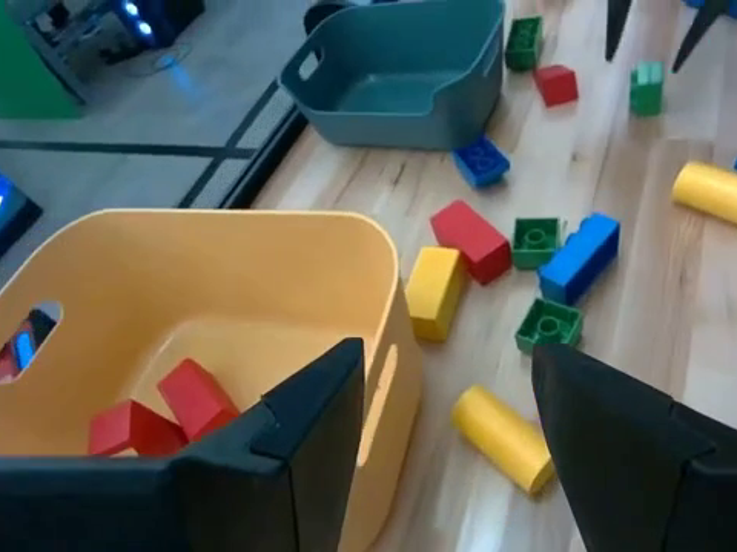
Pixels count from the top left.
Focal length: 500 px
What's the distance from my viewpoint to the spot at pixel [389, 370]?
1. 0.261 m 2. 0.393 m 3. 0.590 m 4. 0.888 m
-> 1
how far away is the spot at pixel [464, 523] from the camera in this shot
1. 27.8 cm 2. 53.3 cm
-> 1
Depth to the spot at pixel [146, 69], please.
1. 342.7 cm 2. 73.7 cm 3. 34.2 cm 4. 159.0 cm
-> 1
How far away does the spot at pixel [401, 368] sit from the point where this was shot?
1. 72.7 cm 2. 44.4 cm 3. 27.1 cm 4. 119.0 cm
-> 3
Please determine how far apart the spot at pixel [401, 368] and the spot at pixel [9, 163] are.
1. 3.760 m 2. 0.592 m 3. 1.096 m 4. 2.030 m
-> 1
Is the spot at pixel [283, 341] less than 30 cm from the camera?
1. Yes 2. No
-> 2
